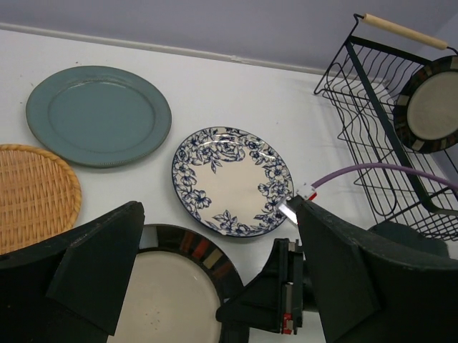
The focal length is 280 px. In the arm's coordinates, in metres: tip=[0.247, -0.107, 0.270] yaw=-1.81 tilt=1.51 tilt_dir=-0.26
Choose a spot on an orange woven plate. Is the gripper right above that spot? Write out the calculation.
Orange woven plate: pixel (40, 189)
Spot straight below the gripper: (165, 299)
Offset right in the image ≈ -0.183 m
Offset up in the image ≈ 0.127 m
Image right, in the arm's axes = (cos(yaw), sin(yaw)) = (cos(-1.81), sin(-1.81)) = (-0.237, -0.972)
Image up, in the arm's axes = (-sin(yaw), cos(yaw)) = (0.972, -0.237)
Move = offset right × image right + offset up × image up = -0.183 × (-0.237, -0.972) + 0.127 × (0.972, -0.237) = (0.167, 0.148) m
Goal = tip + move = (0.247, -0.107) + (0.167, 0.148) = (0.414, 0.041) m
Distance to move = √(0.167² + 0.148²) = 0.223 m
Lined up (within 0.02 m)? 0.223 ≥ 0.02, so no
